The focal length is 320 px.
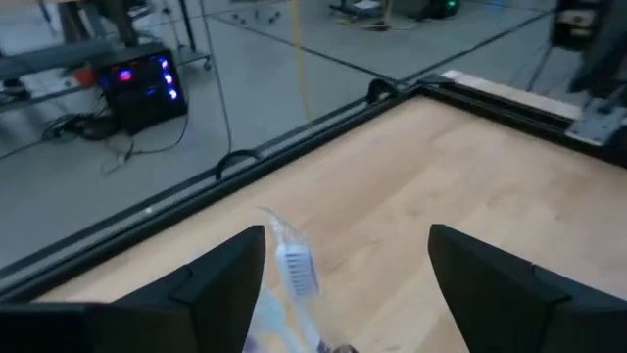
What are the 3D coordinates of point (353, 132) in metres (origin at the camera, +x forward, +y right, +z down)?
(0.575, 0.067, -0.084)

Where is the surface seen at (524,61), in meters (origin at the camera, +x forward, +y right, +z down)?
(3.180, 2.111, -1.196)

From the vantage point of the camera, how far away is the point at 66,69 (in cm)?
236.4

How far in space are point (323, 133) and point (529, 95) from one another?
1.541 feet

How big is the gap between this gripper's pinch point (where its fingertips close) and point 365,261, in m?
0.267

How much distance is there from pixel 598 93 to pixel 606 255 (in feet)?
0.759

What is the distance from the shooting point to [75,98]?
2.605 meters

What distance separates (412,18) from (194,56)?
3.154m

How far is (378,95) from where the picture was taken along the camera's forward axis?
67.7cm

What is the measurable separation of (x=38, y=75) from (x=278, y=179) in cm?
294.5

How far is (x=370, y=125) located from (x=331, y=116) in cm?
185.6

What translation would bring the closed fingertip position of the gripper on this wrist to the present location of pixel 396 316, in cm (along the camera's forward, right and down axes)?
(20.2, 6.9, 11.5)

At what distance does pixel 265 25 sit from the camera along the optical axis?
446.0 centimetres

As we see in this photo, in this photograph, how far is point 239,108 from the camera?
254.5 centimetres

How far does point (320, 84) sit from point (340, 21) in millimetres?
2191

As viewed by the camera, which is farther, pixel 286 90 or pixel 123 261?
pixel 286 90

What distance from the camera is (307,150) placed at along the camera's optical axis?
52.7 cm

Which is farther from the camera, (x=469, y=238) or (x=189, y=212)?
(x=189, y=212)

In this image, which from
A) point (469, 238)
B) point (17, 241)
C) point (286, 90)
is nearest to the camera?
point (469, 238)

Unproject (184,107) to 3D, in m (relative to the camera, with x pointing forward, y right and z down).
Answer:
(2.493, -1.035, -0.568)

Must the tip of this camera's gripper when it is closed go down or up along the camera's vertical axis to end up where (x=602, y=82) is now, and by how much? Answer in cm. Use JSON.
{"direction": "up", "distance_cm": 9.0}

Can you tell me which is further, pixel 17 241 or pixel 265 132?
pixel 265 132

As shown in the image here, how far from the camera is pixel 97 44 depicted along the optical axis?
215.2 cm

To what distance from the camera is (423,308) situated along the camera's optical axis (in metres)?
0.317

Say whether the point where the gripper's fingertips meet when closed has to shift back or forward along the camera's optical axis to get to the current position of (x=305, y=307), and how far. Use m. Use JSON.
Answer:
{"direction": "forward", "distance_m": 0.044}

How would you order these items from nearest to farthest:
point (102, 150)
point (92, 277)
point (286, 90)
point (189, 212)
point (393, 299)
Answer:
point (393, 299) → point (92, 277) → point (189, 212) → point (102, 150) → point (286, 90)

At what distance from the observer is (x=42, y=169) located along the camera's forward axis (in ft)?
6.536
